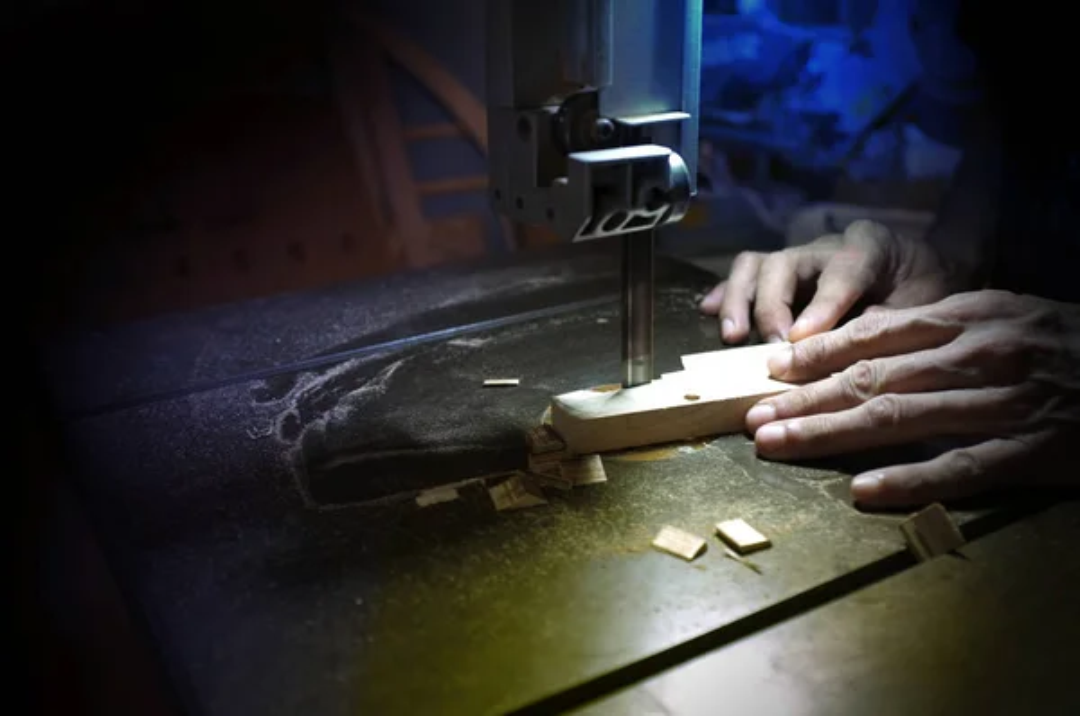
Operator: Tell me if the wooden workpiece at 670,403 would slide into a 1.8 cm opening without touching the sides. True or false?
Robot: False
